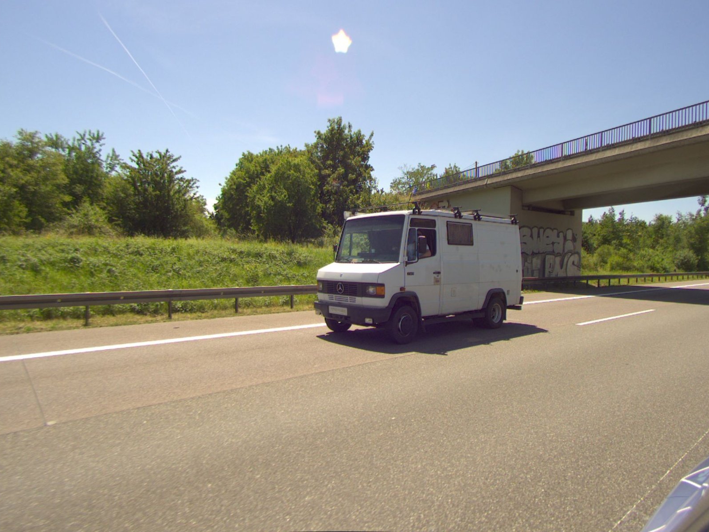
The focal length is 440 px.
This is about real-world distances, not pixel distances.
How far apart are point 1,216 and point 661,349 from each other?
27.3m

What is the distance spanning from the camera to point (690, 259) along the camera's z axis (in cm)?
5818

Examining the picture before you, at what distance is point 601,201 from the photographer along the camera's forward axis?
31973mm

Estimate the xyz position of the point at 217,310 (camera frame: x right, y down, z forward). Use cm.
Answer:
(-398, 126, 1271)

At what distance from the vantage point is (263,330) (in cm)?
946

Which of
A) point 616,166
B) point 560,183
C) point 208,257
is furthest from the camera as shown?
point 560,183

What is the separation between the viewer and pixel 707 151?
64.1 feet

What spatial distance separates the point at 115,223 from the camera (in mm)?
29011

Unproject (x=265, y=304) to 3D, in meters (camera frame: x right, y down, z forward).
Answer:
(-3.15, 1.32, 15.50)

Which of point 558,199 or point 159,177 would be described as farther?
point 558,199

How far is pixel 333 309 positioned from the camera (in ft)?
30.9

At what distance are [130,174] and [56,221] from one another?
17.7 feet

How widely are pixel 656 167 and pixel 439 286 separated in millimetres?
18918

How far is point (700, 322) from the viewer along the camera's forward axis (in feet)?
36.8

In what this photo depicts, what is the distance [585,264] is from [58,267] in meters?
40.1

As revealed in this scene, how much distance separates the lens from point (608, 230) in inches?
2579

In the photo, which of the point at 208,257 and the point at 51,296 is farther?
the point at 208,257

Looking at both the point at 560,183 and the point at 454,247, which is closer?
the point at 454,247

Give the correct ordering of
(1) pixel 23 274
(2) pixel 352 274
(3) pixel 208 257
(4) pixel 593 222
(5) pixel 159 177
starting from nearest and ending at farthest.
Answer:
(2) pixel 352 274 → (1) pixel 23 274 → (3) pixel 208 257 → (5) pixel 159 177 → (4) pixel 593 222

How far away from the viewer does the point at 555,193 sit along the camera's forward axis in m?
27.4

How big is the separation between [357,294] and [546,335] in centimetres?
394

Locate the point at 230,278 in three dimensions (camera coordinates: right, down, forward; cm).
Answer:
(-470, 44, 1653)

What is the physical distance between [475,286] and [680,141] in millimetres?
14843
